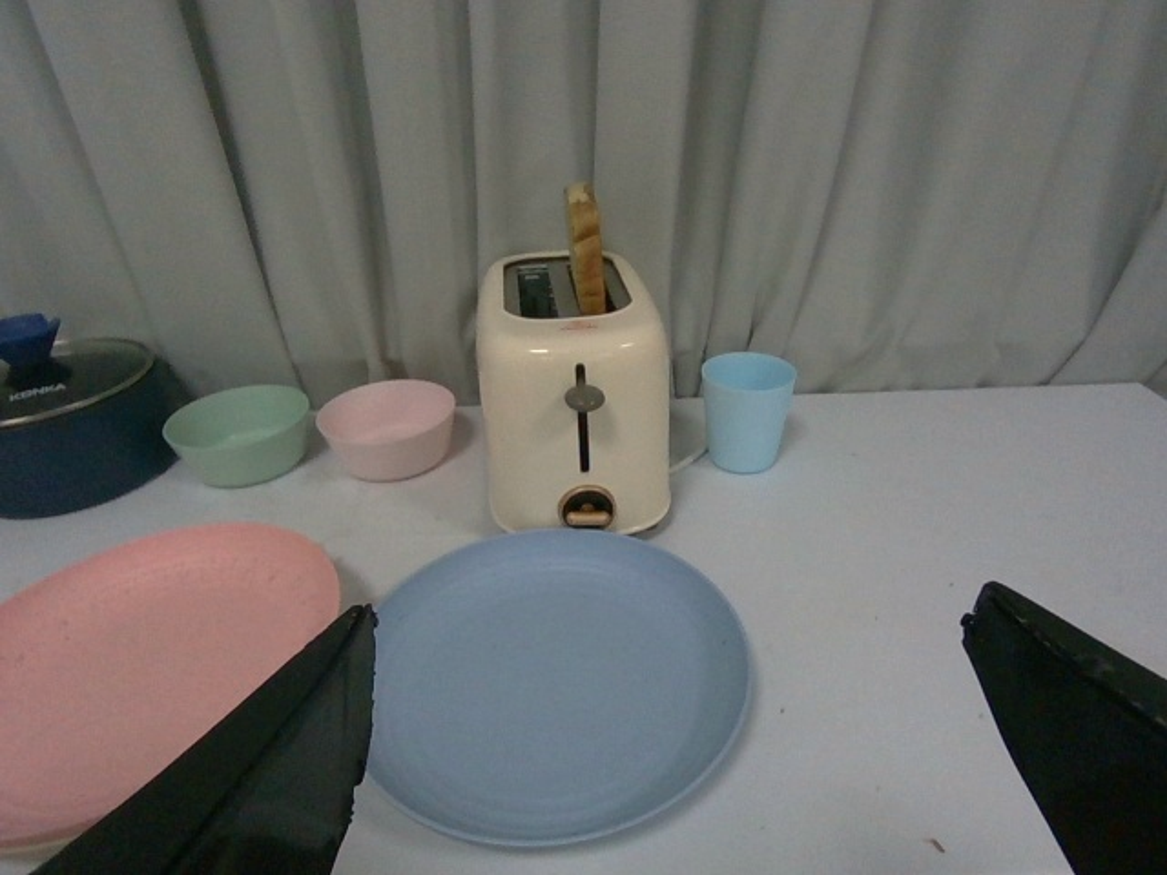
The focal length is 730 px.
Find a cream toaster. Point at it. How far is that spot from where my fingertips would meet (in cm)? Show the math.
Where the fingertips would meet: pixel (641, 609), depth ≈ 10.0 cm
Cream toaster: pixel (573, 383), depth ≈ 46.3 cm
Ahead = object depth - fingertip depth = 46.3 - 10.0 = 36.3 cm
Right of the fingertips ≈ -1.5 cm
Down from the fingertips ≈ -6.2 cm
Distance = √(ahead² + right² + down²) = √(36.3² + (-1.5)² + (-6.2)²) = 36.9 cm
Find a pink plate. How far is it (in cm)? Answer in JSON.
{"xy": [135, 646], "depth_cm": 45.6}
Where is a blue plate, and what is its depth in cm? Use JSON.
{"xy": [560, 688], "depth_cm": 41.8}
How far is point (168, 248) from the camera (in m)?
0.62
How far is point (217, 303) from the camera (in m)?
0.65
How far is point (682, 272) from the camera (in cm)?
65.8
